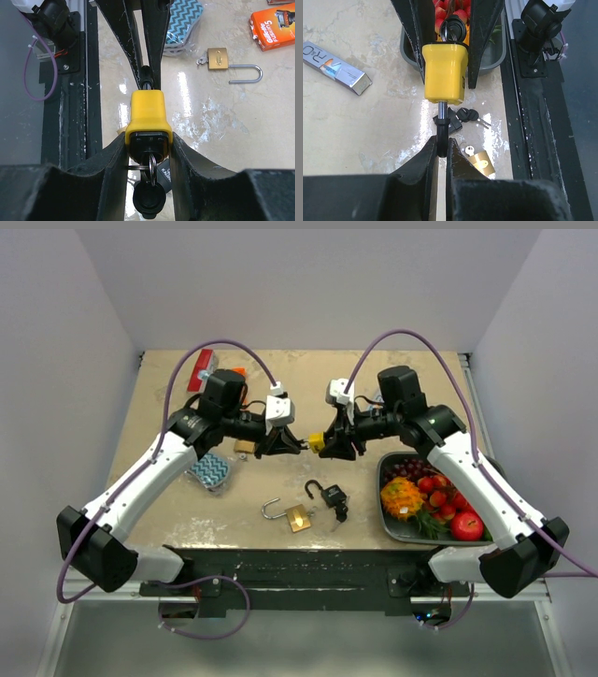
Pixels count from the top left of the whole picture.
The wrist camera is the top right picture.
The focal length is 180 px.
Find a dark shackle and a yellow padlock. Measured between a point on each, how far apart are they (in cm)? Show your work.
Dark shackle: at (442, 133), depth ~ 12.4 cm
Yellow padlock: at (443, 71), depth ~ 11.4 cm
Offset in the image plane ~ 4.1 cm
Depth offset = 12.4 - 11.4 = 1.0 cm
Distance = sqrt(offset in the image plane**2 + depth offset**2) = sqrt(4.1**2 + 1.0**2) = 4.2 cm
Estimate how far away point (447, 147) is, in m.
0.125
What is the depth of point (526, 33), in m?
0.450
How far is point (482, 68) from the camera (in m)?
0.406
